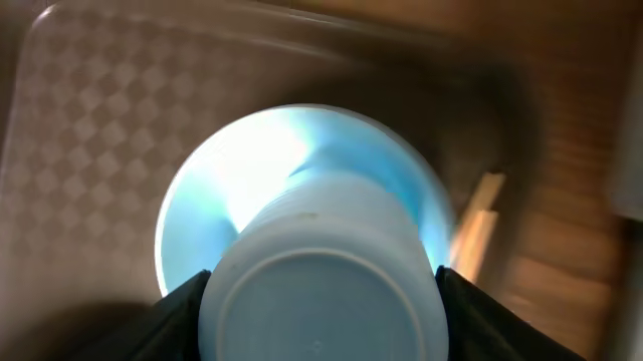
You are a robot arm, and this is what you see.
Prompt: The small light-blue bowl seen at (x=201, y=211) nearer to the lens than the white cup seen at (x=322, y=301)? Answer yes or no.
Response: No

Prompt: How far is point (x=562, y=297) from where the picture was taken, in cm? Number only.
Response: 17.0

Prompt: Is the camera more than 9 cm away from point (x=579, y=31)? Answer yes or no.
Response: Yes

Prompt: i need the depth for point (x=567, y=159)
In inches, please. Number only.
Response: 6.5

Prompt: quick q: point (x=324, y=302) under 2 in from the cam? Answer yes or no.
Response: No

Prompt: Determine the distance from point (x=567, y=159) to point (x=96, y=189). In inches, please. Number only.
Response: 10.2

